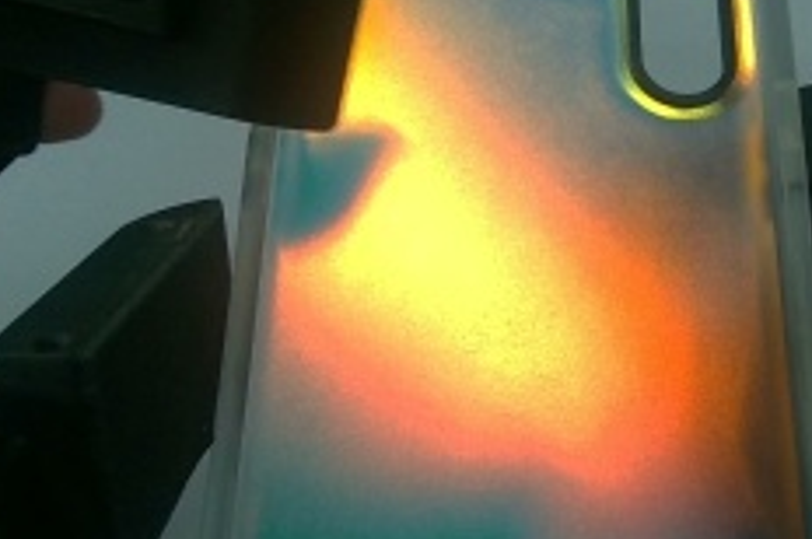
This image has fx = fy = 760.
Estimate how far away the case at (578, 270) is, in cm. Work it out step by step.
Real size ≈ 6.3 cm
Edges: (239, 268), (810, 273)
Size in pixels = sqrt((810 - 239)^2 + (273 - 268)^2) = 571 px
Distance = focal length * real size / size in pixels = 760 * 6.3 / 571 = 8.4 cm
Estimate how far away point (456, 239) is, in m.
0.085
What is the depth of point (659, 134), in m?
0.087
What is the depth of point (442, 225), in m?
0.085
